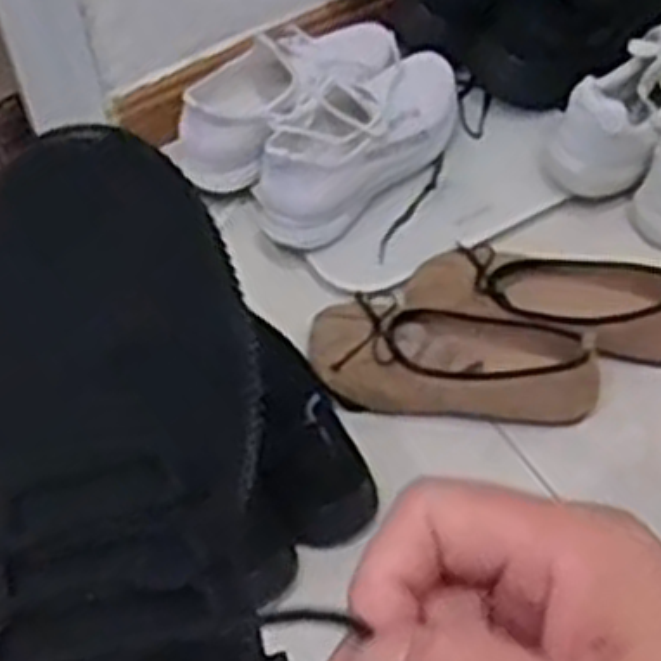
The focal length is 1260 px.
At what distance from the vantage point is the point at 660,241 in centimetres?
111.1

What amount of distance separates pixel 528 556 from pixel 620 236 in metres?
0.886

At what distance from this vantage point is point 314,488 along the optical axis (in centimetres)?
94.1

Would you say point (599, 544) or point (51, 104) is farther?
point (51, 104)

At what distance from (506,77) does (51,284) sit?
0.970m

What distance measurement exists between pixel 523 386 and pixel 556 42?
1.210 ft

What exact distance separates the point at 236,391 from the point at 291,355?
697mm

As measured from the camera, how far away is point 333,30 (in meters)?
1.231

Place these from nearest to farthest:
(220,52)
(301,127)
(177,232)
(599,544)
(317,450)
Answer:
(599,544)
(177,232)
(317,450)
(301,127)
(220,52)

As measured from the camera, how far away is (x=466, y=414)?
1.014 meters

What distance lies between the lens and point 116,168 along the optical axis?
1.094ft

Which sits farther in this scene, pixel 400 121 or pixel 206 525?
pixel 400 121

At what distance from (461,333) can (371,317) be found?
74 millimetres

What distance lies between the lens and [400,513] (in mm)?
282

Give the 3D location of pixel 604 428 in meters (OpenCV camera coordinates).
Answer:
(0.219, 0.078, 1.001)

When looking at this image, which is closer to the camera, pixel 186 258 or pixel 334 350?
pixel 186 258

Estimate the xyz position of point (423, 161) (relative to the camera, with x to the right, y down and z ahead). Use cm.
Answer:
(8.4, -15.4, 115.3)

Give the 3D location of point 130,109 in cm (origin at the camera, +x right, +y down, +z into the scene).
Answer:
(-19.0, -21.0, 120.4)

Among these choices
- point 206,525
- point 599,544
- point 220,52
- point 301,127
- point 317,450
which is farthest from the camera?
point 220,52

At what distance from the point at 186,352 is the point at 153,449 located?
3.3 cm

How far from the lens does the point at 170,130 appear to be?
1.211 metres

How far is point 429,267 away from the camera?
3.535 ft

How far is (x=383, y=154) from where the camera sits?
3.692 feet
